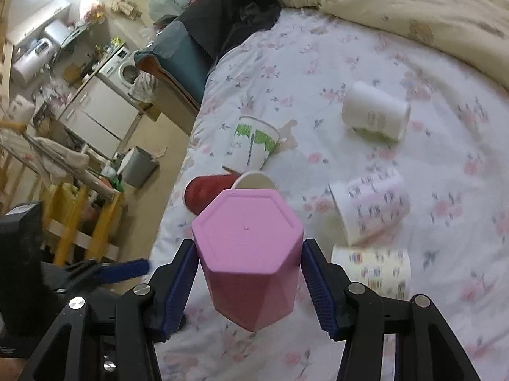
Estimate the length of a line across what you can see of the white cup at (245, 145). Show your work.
Real span ≈ 6.0 cm
Opposite edges: (231, 138), (267, 156)
Span in pixels = √((267 − 231)² + (156 − 138)²) = 40 px
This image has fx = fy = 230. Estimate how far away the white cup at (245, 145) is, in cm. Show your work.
Distance from the camera = focal length × real span / span in pixels = 230 × 6.0 / 40 = 34.5 cm
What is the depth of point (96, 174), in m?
1.881
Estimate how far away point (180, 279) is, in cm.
8.7
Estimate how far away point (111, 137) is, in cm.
223.7
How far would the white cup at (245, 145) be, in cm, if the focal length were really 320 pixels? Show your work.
Distance from the camera = focal length × real span / span in pixels = 320 × 6.0 / 40 = 48.0 cm
